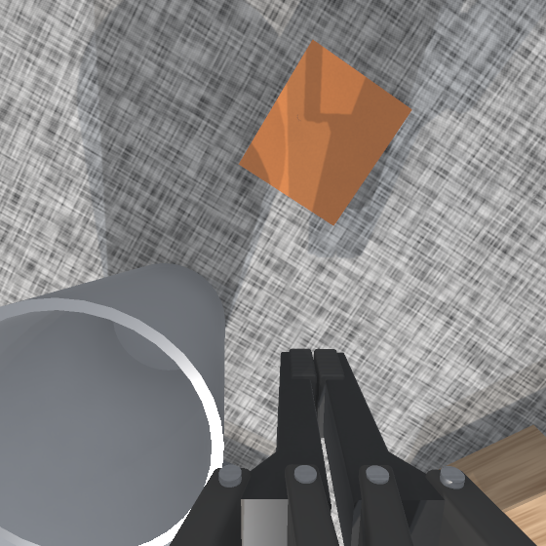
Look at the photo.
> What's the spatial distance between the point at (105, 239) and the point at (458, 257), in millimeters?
Around 156 mm.
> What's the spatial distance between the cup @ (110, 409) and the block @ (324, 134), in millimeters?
Around 130 mm.
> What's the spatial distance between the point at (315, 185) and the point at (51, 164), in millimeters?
Around 116 mm.
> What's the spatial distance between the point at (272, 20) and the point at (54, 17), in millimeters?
Around 86 mm.
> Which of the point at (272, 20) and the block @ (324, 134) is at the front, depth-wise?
The block @ (324, 134).
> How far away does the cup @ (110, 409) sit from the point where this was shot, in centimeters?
Around 16.2 cm.
